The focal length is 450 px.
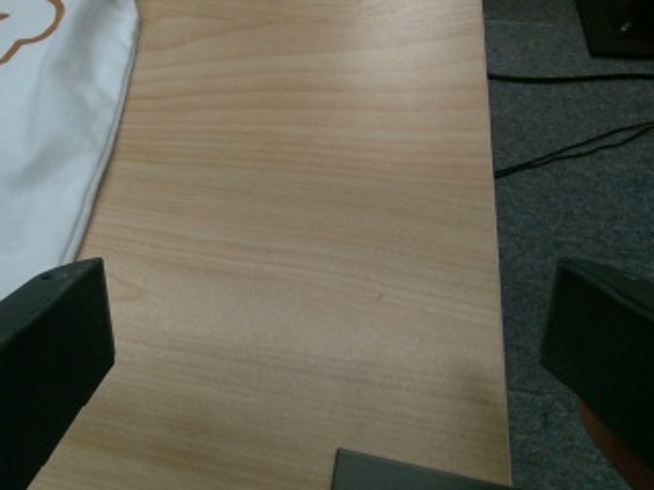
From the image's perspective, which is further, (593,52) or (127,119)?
(593,52)

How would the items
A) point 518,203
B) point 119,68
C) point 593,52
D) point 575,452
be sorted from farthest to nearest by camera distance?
point 593,52, point 518,203, point 575,452, point 119,68

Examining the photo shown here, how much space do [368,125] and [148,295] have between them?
3.80 inches

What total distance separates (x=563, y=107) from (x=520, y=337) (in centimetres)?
58.2

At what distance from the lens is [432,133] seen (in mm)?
161

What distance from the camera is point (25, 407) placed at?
0.059 meters

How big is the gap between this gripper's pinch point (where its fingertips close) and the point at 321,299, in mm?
19

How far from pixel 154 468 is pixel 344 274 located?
7.2 centimetres

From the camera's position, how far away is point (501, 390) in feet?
0.383

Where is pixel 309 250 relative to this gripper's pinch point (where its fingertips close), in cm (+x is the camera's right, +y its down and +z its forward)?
(-0.5, -0.5, 2.5)

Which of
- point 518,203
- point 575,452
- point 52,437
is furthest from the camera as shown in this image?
point 518,203

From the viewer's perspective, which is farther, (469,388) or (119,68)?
(119,68)

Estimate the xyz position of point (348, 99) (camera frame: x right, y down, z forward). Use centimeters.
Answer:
(0.8, -5.6, 17.1)

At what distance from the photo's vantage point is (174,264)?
0.135 metres

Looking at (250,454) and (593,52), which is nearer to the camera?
(250,454)

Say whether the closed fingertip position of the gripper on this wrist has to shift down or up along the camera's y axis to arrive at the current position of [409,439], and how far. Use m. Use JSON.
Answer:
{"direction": "down", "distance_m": 0.042}

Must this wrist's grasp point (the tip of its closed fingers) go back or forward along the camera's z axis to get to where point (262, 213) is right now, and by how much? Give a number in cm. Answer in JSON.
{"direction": "forward", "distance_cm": 3.2}

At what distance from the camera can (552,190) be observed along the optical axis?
0.936 m

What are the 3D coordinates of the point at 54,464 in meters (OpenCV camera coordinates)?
(-0.069, 0.056, 0.107)

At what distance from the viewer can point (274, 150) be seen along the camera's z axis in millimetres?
158

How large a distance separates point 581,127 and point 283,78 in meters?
1.036

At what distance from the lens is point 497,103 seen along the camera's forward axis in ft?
3.492

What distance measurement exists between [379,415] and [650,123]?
1.179 meters

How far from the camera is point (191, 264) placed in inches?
5.33

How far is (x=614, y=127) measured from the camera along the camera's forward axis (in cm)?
101.7

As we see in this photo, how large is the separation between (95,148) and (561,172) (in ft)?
3.247

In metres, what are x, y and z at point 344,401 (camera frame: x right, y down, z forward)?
(0.004, 0.040, 0.115)
